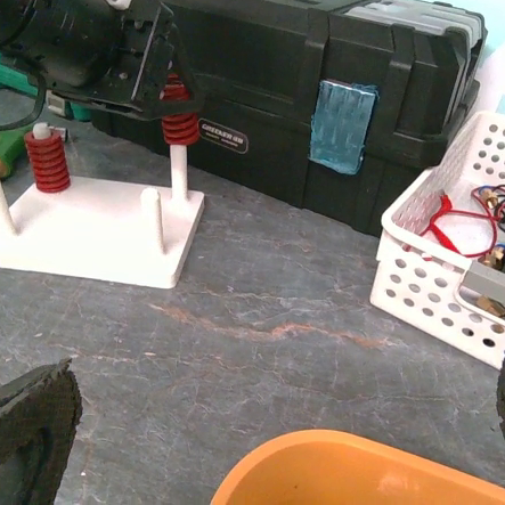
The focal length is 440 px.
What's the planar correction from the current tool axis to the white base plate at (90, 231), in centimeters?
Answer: 15.4 left, 9.2 down
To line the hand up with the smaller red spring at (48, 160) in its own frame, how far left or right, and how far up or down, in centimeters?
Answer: 19.8 left, 4.5 down
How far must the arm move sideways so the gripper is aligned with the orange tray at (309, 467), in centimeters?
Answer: 1.5 right
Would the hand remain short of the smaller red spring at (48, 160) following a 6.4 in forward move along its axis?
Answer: Yes
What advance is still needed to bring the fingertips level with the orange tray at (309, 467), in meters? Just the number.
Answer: 0.056
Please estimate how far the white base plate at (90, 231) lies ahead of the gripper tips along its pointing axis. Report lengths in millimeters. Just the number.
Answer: 249
